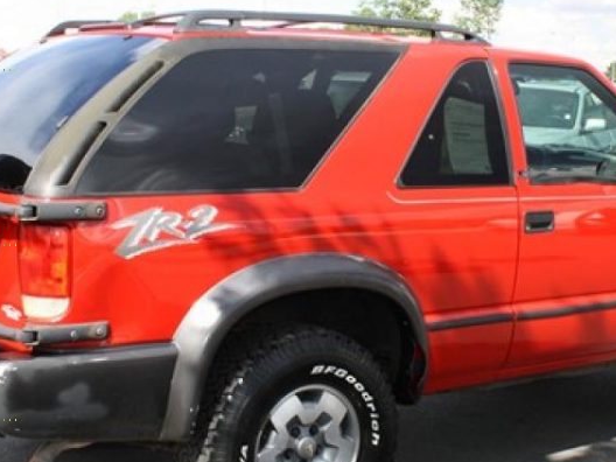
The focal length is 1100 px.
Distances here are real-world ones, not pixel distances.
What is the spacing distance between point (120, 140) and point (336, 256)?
88 cm

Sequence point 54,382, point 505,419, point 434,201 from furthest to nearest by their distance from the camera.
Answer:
point 505,419
point 434,201
point 54,382

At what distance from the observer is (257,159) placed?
399cm

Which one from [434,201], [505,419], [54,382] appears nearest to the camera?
[54,382]

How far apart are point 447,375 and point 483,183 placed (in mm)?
802

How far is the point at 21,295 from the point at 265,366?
0.87 m

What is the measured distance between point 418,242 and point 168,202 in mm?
1070

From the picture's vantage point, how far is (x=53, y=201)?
140 inches

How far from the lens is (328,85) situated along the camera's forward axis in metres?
4.26

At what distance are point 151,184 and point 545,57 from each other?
210 centimetres

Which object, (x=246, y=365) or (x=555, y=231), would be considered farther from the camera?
(x=555, y=231)

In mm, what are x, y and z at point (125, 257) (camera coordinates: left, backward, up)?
(595, -3613, -86)

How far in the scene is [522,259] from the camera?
181 inches

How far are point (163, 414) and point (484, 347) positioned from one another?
1.50m

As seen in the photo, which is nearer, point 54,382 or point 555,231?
point 54,382

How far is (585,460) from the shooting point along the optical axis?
204 inches

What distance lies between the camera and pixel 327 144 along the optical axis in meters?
4.16

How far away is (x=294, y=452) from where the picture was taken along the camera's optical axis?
4059 millimetres

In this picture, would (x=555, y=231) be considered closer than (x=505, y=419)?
Yes

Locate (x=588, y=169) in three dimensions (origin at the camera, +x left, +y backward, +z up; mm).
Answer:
(-1254, -4917, 274)

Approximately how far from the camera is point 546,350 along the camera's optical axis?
480 cm

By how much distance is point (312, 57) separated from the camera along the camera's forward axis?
427cm

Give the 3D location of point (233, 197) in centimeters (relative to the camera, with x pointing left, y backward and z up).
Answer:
(26, -387, 12)
